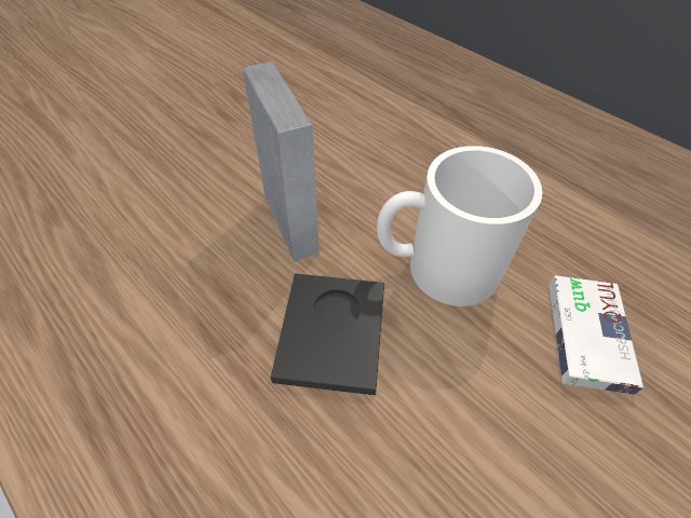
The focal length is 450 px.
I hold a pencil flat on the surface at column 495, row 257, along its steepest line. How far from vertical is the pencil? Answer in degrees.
0
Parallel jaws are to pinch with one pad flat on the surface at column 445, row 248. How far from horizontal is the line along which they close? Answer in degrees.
0
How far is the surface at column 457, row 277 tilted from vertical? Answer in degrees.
1
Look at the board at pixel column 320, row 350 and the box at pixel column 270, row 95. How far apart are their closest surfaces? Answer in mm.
17
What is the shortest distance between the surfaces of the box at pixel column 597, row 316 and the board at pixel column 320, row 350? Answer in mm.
121
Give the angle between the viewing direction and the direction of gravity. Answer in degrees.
38
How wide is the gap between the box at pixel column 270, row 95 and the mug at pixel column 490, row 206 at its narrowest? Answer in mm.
44
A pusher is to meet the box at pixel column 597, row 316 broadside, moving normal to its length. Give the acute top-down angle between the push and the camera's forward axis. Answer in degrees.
81
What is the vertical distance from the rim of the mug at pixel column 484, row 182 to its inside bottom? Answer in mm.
84
